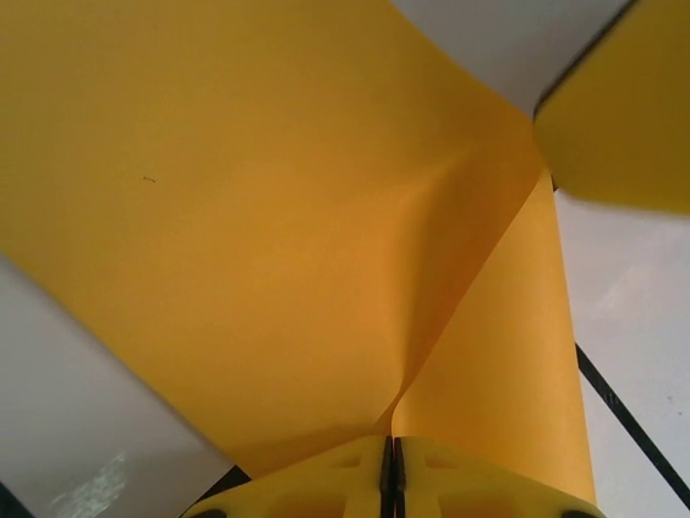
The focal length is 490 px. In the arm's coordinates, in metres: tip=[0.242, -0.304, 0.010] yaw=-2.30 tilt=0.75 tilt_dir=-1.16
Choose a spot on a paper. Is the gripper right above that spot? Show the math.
Paper: at (266, 217)
Spot straight below the gripper: (388, 456)
Gap right in the picture ≈ -0.026 m
Gap up in the picture ≈ 0.046 m
Picture right, in the arm's axes = (cos(yaw), sin(yaw)) = (cos(-2.30), sin(-2.30)) = (-0.666, -0.746)
Picture up, in the arm's axes = (-sin(yaw), cos(yaw)) = (0.746, -0.666)
Move = gap right × picture right + gap up × picture up = -0.026 × (-0.666, -0.746) + 0.046 × (0.746, -0.666) = (0.052, -0.011) m
New position = tip + move = (0.242, -0.304) + (0.052, -0.011) = (0.294, -0.315) m
Length of the move = √(0.052² + (-0.011)²) = 0.053 m
Lined up (within 0.02 m)? 0.053 ≥ 0.02, so no
